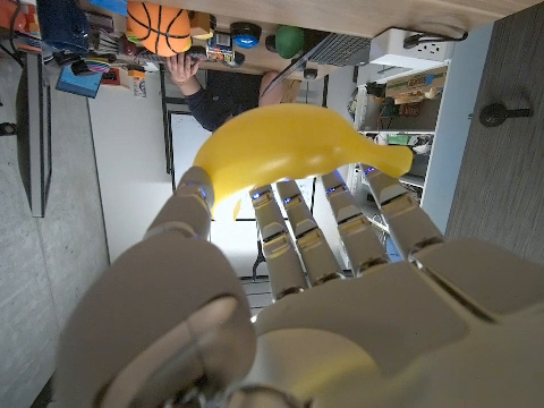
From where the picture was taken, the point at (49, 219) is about 1.5 m away.
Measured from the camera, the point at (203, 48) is 0.8 m away.
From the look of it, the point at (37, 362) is 1.4 m from the camera.
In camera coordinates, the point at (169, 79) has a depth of 1.9 m.
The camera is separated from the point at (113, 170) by 2.1 m.
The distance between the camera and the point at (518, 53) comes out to 1.0 m.
